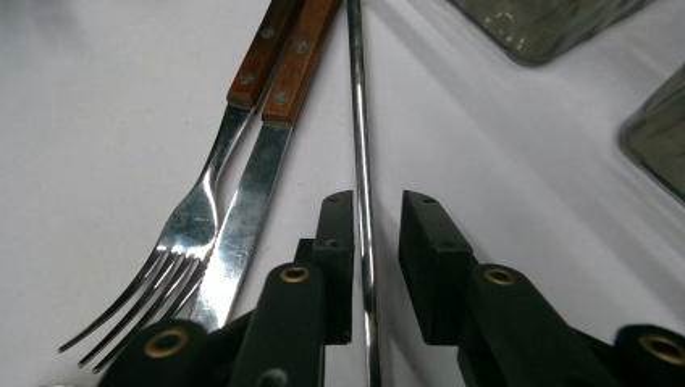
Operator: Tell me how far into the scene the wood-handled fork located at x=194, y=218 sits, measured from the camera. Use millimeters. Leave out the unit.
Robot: 132
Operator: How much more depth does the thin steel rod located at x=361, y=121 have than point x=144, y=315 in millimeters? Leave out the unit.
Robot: 22
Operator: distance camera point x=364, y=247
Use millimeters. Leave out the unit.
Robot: 121
